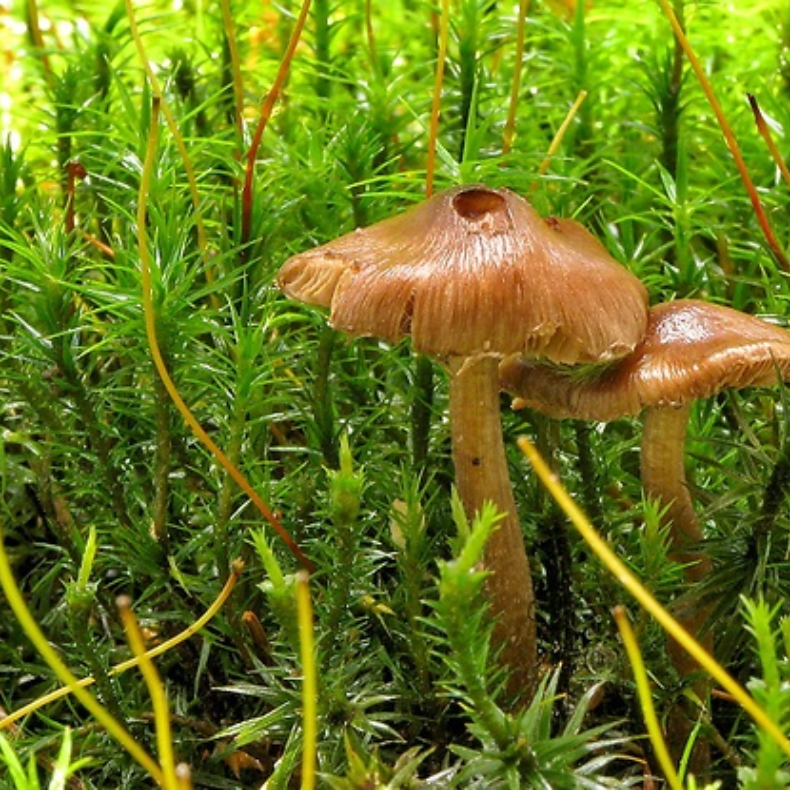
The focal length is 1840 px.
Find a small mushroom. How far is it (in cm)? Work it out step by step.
Position in the image: (474, 322)
Edges: (448, 193), (528, 688)
Size in pixels = √((528 − 448)² + (688 − 193)²) = 501 px
Real size ≈ 5.2 cm
Distance from the camera = focal length × real size ÷ size in pixels = 1840 × 5.2 ÷ 501 = 19.1 cm
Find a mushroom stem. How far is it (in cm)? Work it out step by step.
Position in the image: (499, 492)
Edges: (469, 358), (526, 686)
Size in pixels = √((526 − 469)² + (686 − 358)²) = 333 px
Real size ≈ 3.7 cm
Distance from the camera = focal length × real size ÷ size in pixels = 1840 × 3.7 ÷ 333 = 20.4 cm
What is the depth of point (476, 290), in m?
0.187
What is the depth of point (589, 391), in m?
0.196
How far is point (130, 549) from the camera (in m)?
0.215
